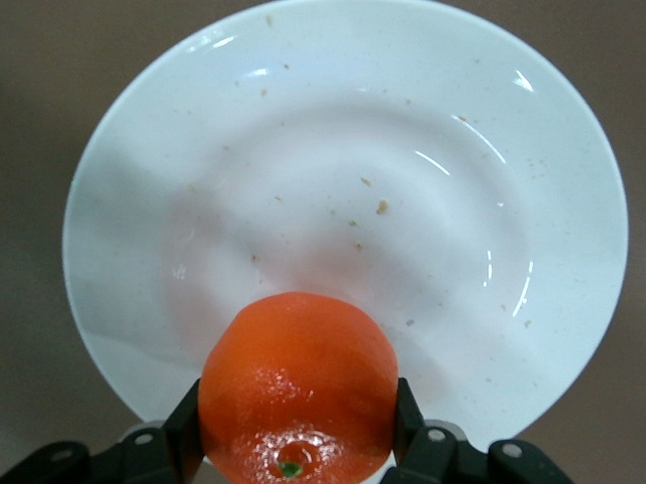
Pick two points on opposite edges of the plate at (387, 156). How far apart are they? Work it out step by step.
True size ~ 20.6 cm
Edges: (70, 192), (626, 239)
Apparent size = sqrt((626 - 70)**2 + (239 - 192)**2) = 558 px
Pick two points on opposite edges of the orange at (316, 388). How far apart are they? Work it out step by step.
True size ~ 6.5 cm
Edges: (199, 388), (396, 388)
Apparent size = 396 - 199 = 197 px
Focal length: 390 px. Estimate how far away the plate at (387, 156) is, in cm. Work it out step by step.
Depth = focal length * true size / apparent size = 390 * 20.6 / 558 = 14.4 cm
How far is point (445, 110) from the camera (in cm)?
14.3
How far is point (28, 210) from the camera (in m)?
0.173
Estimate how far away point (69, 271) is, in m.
0.155
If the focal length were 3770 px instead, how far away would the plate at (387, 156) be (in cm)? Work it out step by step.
Depth = focal length * true size / apparent size = 3770 * 20.6 / 558 = 139.2 cm
